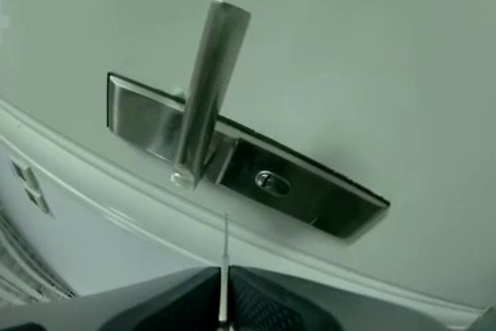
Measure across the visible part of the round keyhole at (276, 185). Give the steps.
True size ≈ 3.9 cm
Endpoints: (255, 175), (288, 192)
Size in the image = √((288 - 255)² + (192 - 175)²) = 37 px
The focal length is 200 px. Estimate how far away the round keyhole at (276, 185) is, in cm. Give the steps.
Depth = focal length × true size / size in the image = 200 × 3.9 / 37 = 21.1 cm
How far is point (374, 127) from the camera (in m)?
0.148
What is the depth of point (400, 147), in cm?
14.9
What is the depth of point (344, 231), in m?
0.210
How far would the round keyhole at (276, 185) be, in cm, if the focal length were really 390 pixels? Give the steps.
Depth = focal length × true size / size in the image = 390 × 3.9 / 37 = 41.1 cm
